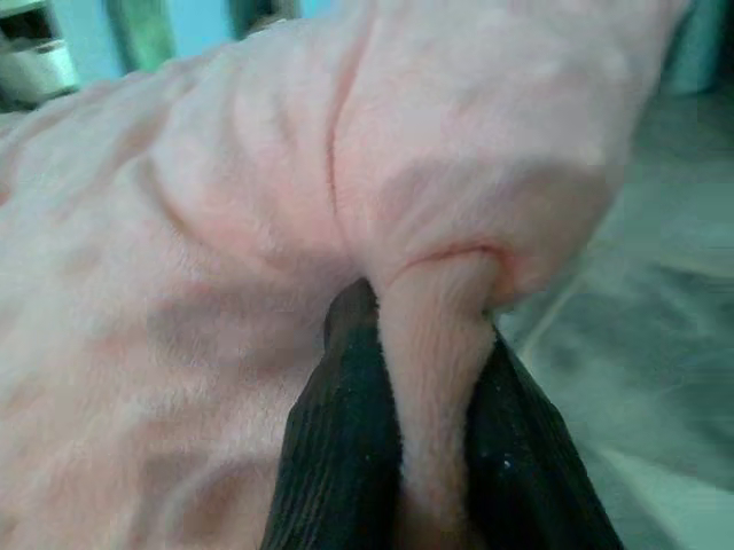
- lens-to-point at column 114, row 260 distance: 10.1 cm.
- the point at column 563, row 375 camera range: 52.8 cm.
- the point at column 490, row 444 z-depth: 5.6 cm.
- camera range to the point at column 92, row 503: 7.7 cm.
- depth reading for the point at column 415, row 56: 9.8 cm.
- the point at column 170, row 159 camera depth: 11.2 cm.
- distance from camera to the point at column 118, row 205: 10.9 cm.
